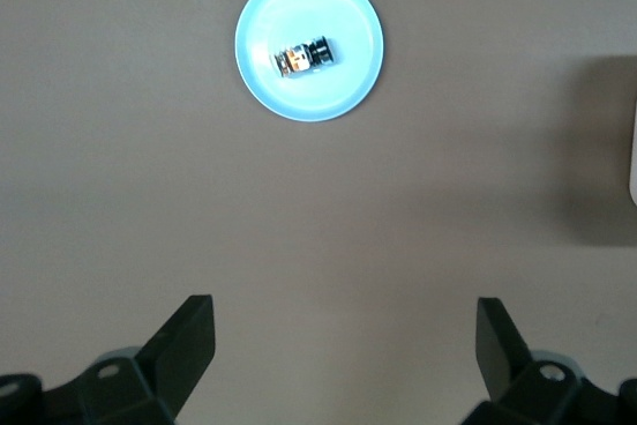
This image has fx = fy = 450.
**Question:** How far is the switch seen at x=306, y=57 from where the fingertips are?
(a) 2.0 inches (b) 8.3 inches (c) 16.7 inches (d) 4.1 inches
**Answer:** c

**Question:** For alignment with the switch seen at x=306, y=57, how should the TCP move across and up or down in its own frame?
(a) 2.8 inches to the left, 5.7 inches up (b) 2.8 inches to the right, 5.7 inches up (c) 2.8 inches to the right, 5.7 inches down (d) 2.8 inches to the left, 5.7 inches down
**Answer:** a

